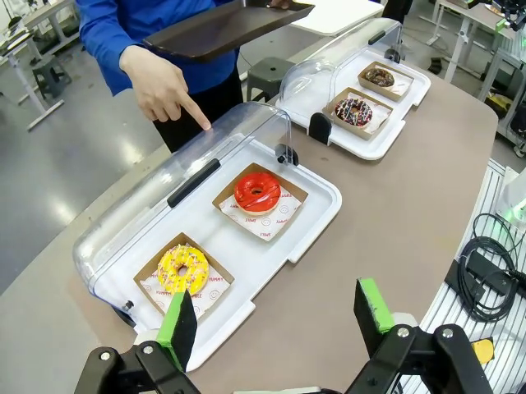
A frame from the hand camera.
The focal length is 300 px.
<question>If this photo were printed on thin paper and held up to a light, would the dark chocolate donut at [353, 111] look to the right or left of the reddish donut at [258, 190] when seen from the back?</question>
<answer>left</answer>
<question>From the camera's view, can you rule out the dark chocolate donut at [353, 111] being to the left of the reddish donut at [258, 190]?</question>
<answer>yes</answer>
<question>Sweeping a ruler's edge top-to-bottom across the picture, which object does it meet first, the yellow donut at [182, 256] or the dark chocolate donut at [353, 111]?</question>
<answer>the dark chocolate donut</answer>
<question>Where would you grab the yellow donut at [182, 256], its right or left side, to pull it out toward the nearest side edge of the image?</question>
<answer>left</answer>
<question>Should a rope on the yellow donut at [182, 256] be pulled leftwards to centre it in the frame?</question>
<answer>no</answer>
